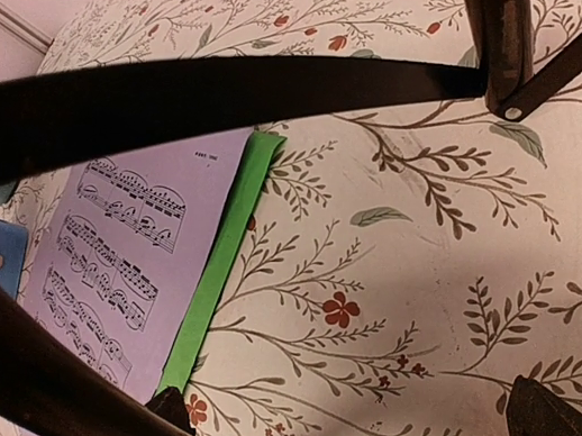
gripper lateral delta to the green page (centimetres) ... 4 to the left
range to the green page (centimetres) ... 18
